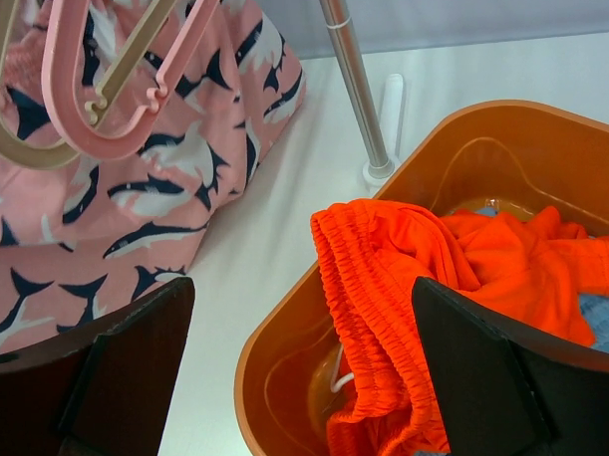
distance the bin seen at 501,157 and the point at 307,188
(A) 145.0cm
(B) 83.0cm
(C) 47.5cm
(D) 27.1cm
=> D
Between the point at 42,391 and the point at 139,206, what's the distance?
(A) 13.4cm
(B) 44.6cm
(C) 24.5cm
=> B
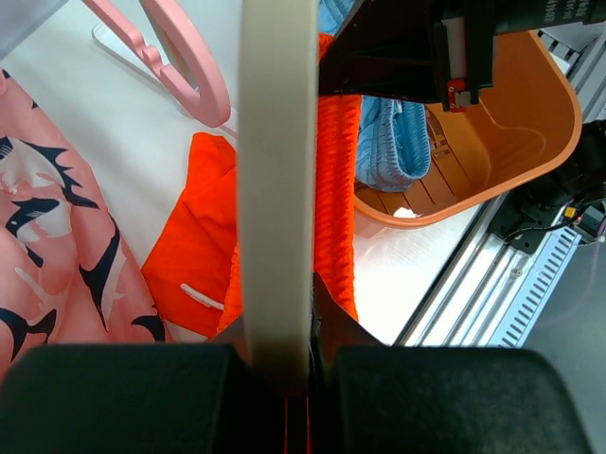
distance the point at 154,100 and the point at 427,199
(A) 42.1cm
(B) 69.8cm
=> A
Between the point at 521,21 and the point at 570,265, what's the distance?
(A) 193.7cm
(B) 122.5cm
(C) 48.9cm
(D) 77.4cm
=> C
